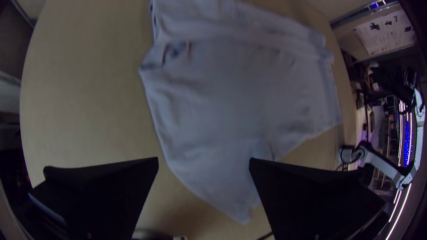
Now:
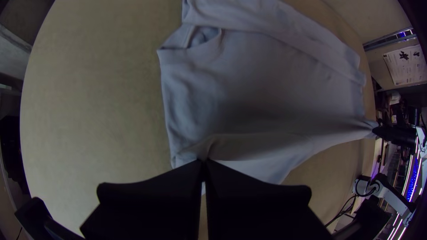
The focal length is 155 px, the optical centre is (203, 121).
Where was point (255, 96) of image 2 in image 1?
[224, 93]
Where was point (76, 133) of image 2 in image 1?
[82, 150]
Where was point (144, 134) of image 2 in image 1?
[140, 140]
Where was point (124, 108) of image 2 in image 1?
[120, 122]
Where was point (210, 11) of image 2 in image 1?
[177, 29]
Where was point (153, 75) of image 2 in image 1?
[139, 91]
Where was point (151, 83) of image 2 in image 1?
[138, 98]
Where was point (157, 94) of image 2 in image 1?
[145, 106]
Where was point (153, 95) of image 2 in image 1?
[142, 107]
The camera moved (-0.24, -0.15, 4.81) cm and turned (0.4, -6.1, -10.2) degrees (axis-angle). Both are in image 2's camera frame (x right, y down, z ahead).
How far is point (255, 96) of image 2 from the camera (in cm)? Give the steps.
In image 1: (224, 93)
Lens distortion: small
Without the rotation = (224, 93) rotated by (-0.4, 6.1, 10.2) degrees = (246, 99)
Disparity in x = 246 − 255 = -9 px, too small to triangulate
Depth by eye ≈ 20.5 cm
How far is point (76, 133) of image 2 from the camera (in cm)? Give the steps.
In image 1: (82, 150)
Lens distortion: too large to triangulate
Depth by eye ≈ 16.0 cm
